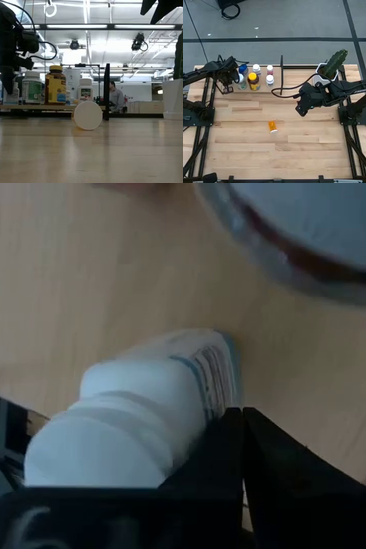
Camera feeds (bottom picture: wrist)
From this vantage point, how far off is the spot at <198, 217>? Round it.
13 cm
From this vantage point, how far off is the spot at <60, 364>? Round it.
17 cm
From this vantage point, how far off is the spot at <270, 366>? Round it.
14 cm
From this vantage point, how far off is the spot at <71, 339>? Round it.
17 cm
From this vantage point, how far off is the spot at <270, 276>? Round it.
13 cm
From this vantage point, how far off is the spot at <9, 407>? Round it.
24 cm
